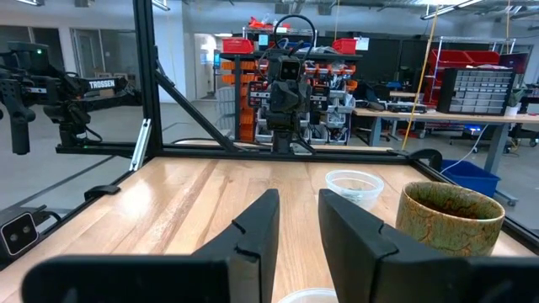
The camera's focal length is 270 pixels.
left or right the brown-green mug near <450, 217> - Right.
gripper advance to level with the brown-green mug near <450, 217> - 5.4 in.
